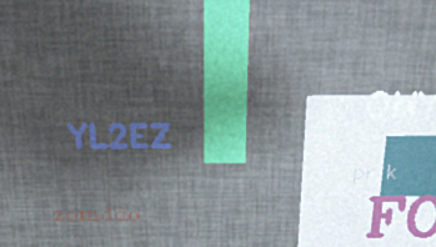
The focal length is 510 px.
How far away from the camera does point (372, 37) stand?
6.03 inches

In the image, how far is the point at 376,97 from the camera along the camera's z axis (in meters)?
0.159

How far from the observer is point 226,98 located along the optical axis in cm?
15.8

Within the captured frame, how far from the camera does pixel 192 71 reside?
0.507ft

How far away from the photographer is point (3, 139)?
159 mm

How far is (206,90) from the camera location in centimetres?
15.7

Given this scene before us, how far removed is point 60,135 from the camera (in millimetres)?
159
